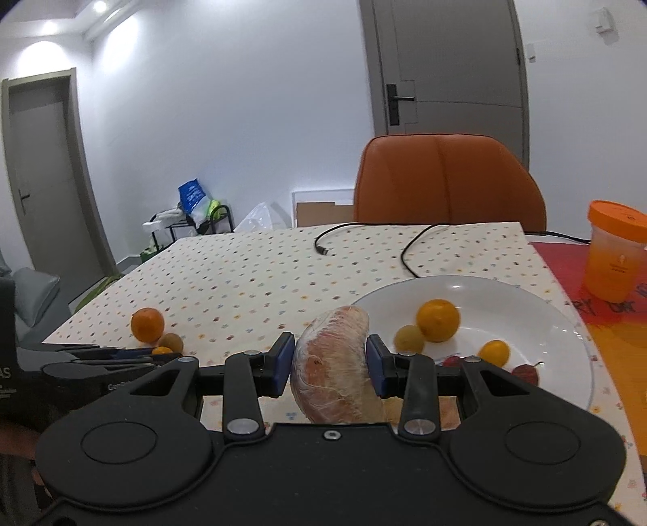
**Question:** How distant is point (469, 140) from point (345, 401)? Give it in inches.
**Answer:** 28.2

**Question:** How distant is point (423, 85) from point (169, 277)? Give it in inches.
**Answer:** 60.2

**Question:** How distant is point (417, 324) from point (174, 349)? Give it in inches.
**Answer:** 9.0

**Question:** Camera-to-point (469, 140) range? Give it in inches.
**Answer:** 25.0

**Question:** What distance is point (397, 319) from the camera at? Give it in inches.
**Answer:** 10.4

